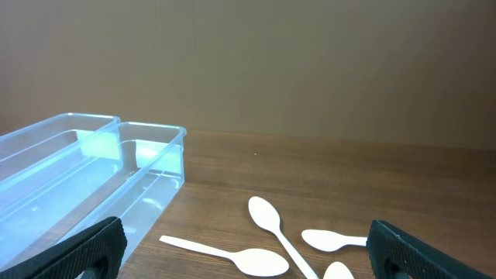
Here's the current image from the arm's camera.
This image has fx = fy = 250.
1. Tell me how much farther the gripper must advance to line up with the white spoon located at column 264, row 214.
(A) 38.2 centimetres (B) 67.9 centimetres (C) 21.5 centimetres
C
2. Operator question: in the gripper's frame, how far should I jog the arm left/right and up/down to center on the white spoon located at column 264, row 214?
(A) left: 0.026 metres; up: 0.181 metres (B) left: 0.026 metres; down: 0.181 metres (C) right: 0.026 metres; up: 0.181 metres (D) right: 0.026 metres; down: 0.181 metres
D
